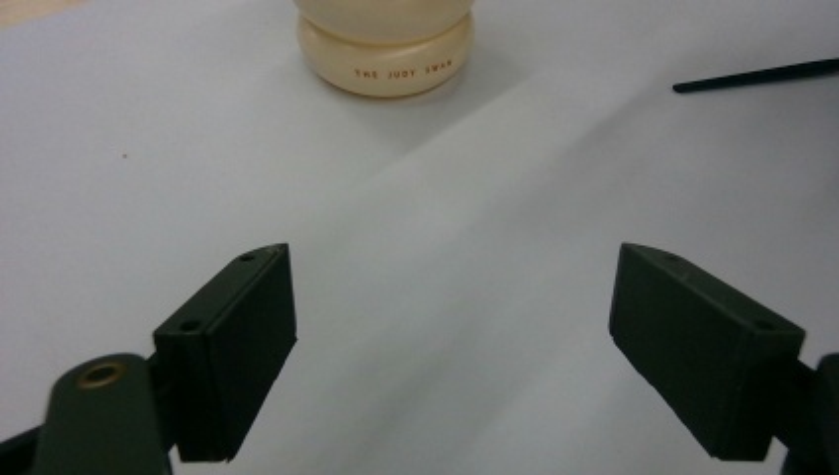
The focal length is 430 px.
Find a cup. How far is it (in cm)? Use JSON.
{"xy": [386, 54], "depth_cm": 21.7}
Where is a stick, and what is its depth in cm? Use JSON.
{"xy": [756, 76], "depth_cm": 26.0}
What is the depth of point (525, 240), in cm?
19.5
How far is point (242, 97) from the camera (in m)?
0.244
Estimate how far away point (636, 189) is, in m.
0.214
